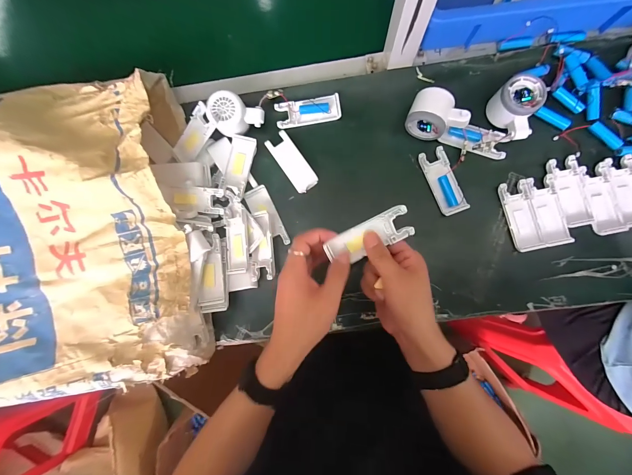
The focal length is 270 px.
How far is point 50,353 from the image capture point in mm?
407

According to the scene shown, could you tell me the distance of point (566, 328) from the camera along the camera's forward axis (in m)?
0.586

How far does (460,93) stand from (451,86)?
0.019m

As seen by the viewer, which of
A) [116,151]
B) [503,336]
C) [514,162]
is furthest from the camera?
[503,336]

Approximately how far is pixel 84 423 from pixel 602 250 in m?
1.733

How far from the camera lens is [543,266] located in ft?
1.336

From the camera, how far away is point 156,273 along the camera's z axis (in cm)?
39.2

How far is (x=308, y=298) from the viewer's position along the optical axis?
287mm

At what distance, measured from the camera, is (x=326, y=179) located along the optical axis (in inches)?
17.37

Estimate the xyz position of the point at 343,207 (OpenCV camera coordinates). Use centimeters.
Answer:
(4.4, -4.9, 43.7)

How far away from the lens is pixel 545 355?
71.9 centimetres

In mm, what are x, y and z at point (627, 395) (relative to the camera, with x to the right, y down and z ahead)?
(584, 296, 509)

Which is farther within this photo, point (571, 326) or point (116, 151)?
point (571, 326)

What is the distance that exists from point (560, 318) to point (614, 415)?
1.055 feet

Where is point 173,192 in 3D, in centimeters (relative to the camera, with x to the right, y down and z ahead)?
(-21.8, -6.9, 41.6)

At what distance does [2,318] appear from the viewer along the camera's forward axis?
40.4 centimetres

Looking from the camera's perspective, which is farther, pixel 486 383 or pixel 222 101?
pixel 486 383

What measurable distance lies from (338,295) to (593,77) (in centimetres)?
52.2

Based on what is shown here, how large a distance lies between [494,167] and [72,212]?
63.6cm

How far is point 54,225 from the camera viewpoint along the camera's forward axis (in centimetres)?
39.3

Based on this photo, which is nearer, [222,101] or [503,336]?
[222,101]

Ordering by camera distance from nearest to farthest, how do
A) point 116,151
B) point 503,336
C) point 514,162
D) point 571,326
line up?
point 116,151, point 514,162, point 571,326, point 503,336

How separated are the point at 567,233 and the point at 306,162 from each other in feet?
1.346
